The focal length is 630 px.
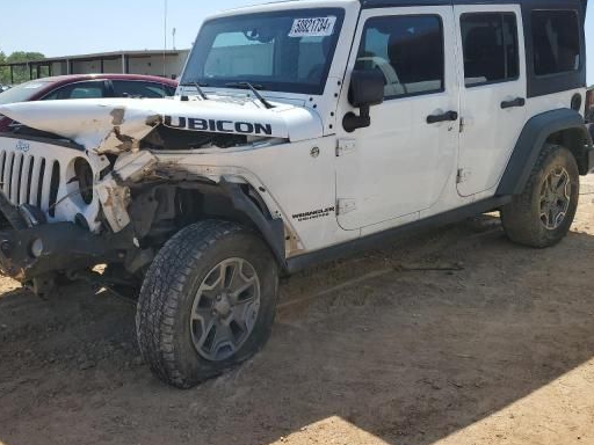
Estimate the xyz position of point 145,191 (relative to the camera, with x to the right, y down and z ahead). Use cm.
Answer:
(-81, -16, 331)

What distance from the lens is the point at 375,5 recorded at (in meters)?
3.84

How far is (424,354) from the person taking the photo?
3.70m

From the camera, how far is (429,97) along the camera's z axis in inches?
166

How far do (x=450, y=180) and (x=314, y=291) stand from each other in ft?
4.18

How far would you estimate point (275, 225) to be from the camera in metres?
3.34

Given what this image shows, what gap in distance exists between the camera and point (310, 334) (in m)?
3.92

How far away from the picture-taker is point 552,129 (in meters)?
5.27

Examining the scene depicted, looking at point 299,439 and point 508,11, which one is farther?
point 508,11

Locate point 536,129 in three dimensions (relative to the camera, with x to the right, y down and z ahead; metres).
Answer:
(1.94, -0.76, 5.15)

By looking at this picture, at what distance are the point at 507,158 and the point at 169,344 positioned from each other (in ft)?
10.8

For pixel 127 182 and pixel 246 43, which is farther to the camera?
pixel 246 43

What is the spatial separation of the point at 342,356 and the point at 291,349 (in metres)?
0.30

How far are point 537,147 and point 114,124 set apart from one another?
3.53 meters

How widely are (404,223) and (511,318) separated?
3.08ft

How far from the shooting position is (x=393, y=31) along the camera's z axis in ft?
13.1

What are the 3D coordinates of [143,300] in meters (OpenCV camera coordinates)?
(-0.77, 0.39, 3.10)

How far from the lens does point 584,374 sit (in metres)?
3.48

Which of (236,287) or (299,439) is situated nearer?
(299,439)

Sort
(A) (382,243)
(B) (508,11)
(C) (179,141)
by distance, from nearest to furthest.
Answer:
(C) (179,141) < (A) (382,243) < (B) (508,11)

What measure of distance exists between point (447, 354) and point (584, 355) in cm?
79

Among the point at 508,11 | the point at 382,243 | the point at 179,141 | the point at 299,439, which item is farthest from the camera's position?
the point at 508,11

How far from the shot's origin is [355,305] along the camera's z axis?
4414 mm
